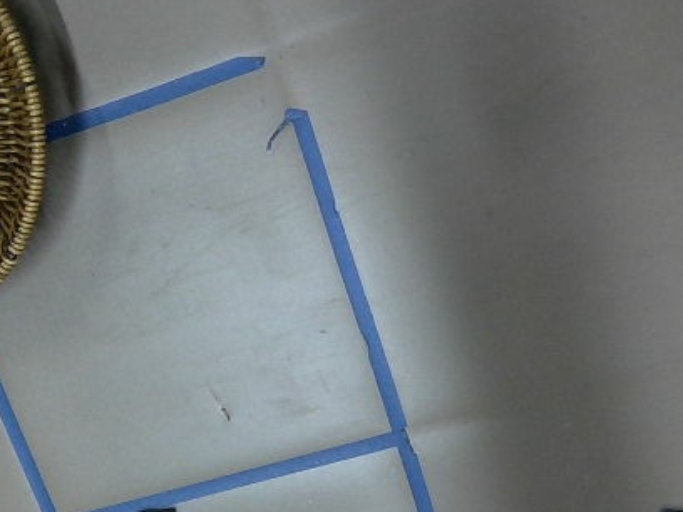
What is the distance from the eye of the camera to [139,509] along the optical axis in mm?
496

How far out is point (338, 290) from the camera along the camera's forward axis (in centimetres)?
45.5

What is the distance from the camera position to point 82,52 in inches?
17.32

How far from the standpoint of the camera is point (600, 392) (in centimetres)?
45.4

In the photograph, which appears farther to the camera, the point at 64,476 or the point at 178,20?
the point at 64,476

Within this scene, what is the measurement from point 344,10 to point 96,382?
0.267m

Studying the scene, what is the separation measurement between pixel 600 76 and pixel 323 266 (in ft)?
0.602

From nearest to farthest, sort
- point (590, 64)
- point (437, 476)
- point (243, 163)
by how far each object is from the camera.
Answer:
point (590, 64), point (243, 163), point (437, 476)

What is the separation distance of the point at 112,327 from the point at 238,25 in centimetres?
19.3

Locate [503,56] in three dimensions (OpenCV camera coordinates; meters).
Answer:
(0.087, -0.107, 0.421)

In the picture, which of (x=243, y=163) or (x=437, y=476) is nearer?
(x=243, y=163)

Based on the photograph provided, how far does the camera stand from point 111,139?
17.65 inches

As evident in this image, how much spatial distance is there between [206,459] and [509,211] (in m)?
0.240

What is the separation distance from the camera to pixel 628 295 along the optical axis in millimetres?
441

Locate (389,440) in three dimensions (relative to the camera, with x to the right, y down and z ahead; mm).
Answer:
(29, 113, 471)

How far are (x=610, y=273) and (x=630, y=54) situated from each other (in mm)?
119

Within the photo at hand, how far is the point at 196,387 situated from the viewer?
476mm

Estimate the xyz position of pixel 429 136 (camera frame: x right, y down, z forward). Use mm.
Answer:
(49, -66, 433)

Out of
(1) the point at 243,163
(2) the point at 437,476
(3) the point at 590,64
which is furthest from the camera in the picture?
(2) the point at 437,476

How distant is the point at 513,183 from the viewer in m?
0.434

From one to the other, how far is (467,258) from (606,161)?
92mm

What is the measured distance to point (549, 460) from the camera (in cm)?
46.5
